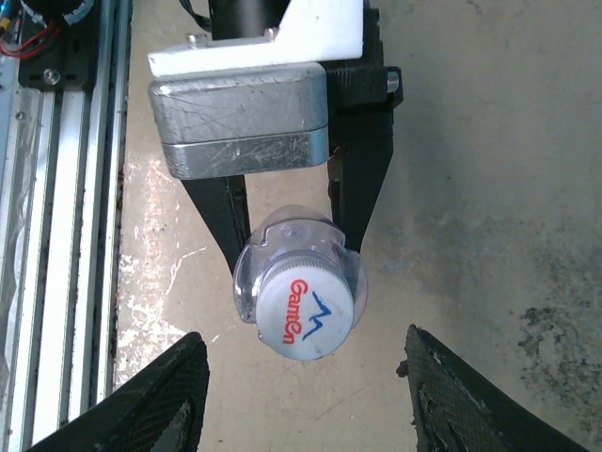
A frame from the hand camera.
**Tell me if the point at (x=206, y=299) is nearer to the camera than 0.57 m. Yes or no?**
yes

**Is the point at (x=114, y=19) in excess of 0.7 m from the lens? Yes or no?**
no

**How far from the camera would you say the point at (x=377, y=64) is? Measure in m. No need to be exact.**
0.09 m

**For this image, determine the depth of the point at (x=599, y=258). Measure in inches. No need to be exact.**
14 in

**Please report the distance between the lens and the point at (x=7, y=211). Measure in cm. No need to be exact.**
35 cm

